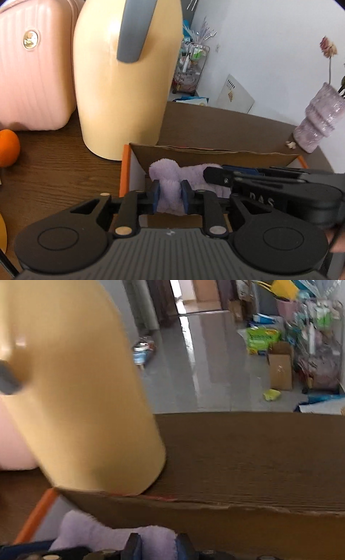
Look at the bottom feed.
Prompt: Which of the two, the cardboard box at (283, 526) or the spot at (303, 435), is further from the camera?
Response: the spot at (303, 435)

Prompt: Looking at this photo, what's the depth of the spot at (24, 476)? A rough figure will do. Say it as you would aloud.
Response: fourteen inches

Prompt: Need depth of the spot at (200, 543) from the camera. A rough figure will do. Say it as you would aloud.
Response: eight inches

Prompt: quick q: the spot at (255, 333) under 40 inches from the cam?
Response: nope

